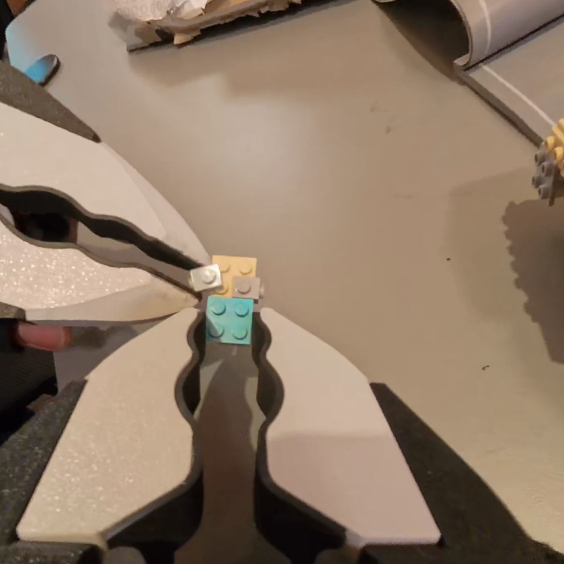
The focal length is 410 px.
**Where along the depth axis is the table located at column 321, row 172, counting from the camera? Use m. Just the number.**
0.232

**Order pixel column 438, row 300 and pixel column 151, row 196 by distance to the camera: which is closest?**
pixel column 151, row 196

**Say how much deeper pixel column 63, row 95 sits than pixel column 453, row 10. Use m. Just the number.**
0.148

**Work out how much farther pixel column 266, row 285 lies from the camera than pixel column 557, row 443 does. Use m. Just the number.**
0.071

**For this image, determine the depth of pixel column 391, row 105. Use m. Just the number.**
0.241

